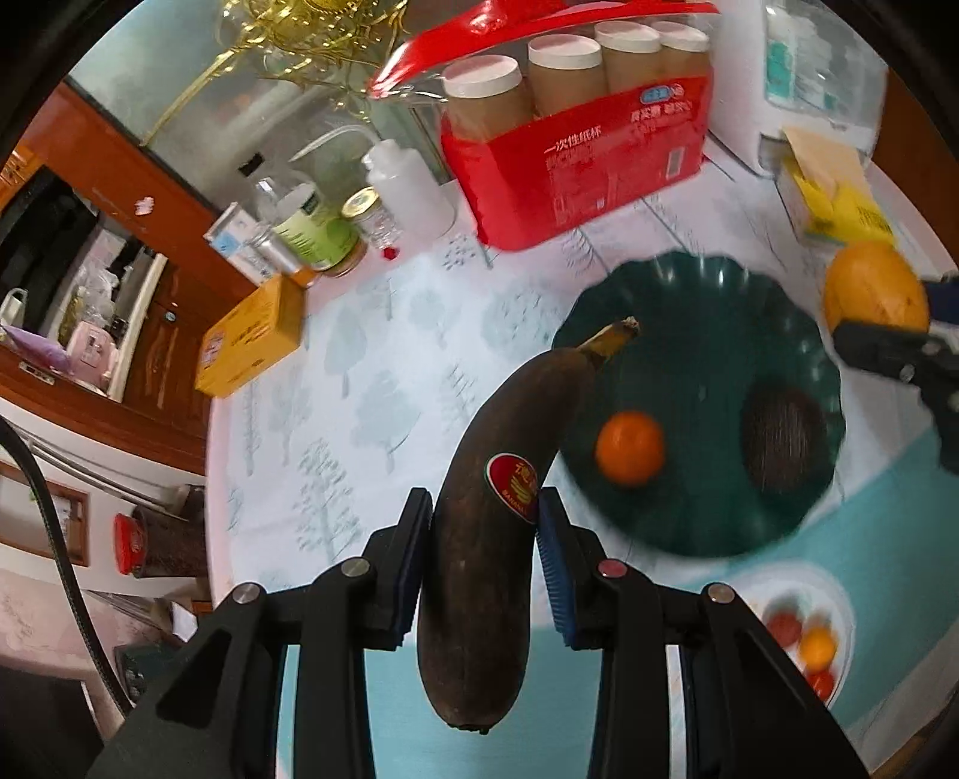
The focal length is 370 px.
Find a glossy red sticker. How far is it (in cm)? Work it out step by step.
Location: (513, 487)
Edge pixels: (491, 457), (536, 503)
Size in the image = √((536 − 491)² + (503 − 457)²) = 64 px
True size ≈ 2.0 cm
Distance from the camera = focal length × true size / size in the image = 370 × 2.0 / 64 = 11.6 cm
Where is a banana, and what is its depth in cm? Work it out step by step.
Location: (497, 516)
Edge pixels: (434, 512), (535, 538)
Size in the image = √((535 − 434)² + (538 − 512)²) = 104 px
True size ≈ 3.1 cm
Distance from the camera = focal length × true size / size in the image = 370 × 3.1 / 104 = 11.0 cm
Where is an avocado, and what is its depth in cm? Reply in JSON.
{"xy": [782, 444], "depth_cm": 16.4}
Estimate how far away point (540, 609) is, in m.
0.23
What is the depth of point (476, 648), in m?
0.08
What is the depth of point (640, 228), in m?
0.31
